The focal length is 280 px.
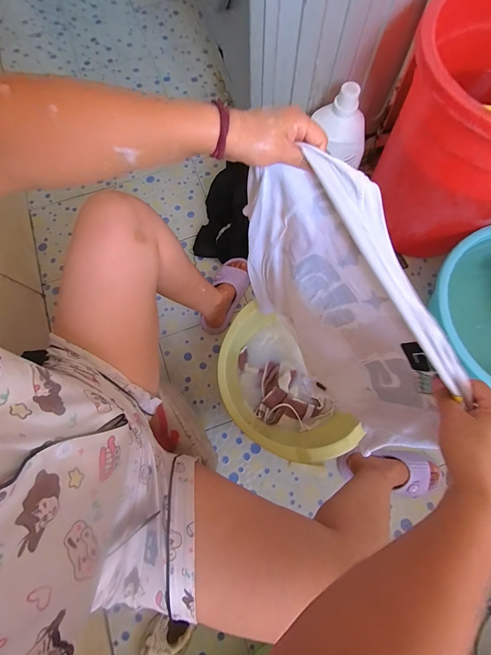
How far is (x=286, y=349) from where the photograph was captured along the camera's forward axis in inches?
30.11

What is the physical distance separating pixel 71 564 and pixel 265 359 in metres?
0.585

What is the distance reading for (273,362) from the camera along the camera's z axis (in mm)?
761

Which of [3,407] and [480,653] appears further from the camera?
[480,653]

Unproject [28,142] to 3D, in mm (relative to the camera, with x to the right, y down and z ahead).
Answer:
(-183, -156, 232)

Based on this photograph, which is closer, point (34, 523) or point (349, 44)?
point (34, 523)

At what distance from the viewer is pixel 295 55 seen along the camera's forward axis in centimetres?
63.1

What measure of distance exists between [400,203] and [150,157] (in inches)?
29.15

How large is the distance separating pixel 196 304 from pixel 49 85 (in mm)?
487

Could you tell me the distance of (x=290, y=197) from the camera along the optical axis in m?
0.333

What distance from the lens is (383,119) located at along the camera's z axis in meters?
0.811

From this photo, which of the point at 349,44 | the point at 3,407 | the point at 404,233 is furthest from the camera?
the point at 404,233

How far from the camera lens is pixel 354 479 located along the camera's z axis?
2.015ft

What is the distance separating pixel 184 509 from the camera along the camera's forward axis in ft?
1.311

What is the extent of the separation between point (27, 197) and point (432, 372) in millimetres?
1270

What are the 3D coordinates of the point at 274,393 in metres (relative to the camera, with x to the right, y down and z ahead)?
(0.077, 0.174, 0.726)

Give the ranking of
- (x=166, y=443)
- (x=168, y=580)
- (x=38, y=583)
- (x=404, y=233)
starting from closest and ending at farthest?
(x=38, y=583) → (x=168, y=580) → (x=166, y=443) → (x=404, y=233)

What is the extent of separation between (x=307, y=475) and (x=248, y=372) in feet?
1.045

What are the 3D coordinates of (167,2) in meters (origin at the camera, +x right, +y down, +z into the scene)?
(-0.355, -1.471, 1.247)

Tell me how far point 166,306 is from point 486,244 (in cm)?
91.5

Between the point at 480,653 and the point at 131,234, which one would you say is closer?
the point at 131,234

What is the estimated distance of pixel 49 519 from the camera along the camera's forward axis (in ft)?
0.726

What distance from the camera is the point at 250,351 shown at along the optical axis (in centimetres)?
77.3
